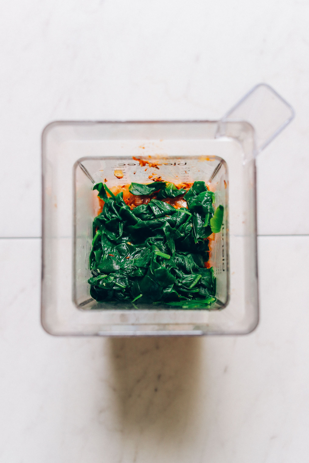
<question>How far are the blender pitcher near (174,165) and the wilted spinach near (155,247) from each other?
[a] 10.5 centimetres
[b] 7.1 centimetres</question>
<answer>b</answer>
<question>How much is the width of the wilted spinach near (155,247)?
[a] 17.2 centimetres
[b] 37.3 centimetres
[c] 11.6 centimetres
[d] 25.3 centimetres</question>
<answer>c</answer>
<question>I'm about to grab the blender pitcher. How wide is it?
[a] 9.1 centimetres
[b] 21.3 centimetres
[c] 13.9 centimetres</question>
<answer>b</answer>
